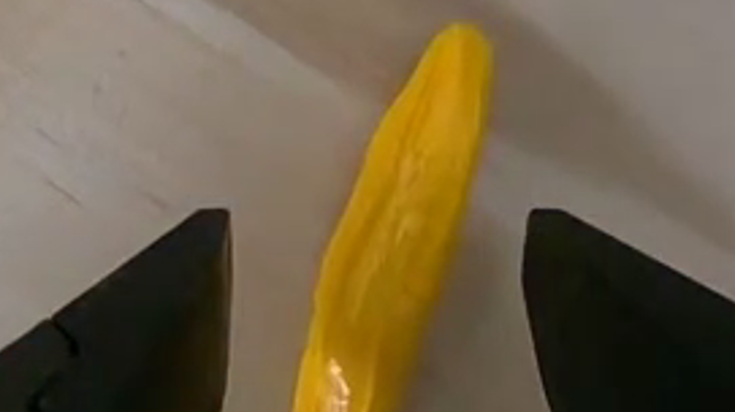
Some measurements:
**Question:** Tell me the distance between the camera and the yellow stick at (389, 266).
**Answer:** 0.114 metres

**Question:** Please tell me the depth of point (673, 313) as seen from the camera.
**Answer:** 0.081 metres

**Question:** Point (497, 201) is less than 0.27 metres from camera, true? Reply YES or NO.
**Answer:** YES

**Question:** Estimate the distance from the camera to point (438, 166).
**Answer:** 0.115 metres

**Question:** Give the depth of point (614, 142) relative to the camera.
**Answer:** 0.131 metres

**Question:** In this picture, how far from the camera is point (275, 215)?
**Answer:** 0.127 metres

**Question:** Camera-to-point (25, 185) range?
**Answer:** 0.125 metres

